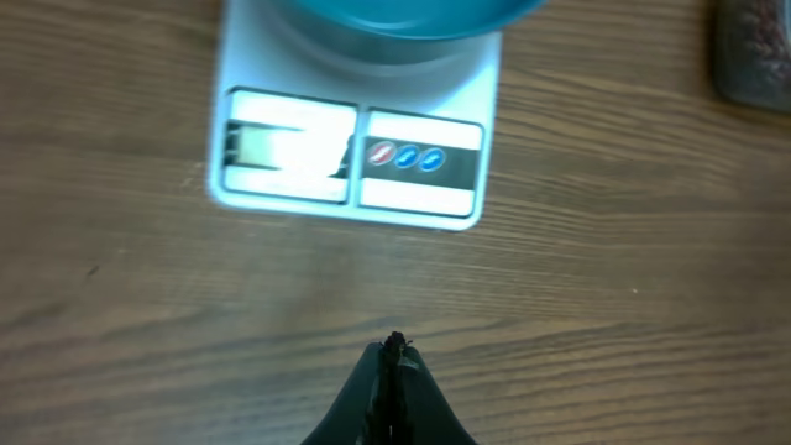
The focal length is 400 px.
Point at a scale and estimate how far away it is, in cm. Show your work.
Location: (352, 137)
Endpoints: (215, 100), (491, 133)
Apparent span = √((491 - 215)² + (133 - 100)²) = 278 px
Actual span ≈ 15.3 cm
Distance from the camera = focal length · actual span / apparent span = 400 · 15.3 / 278 = 22.0 cm
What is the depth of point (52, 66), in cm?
21.5
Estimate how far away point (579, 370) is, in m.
0.258
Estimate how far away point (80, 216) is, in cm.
21.4
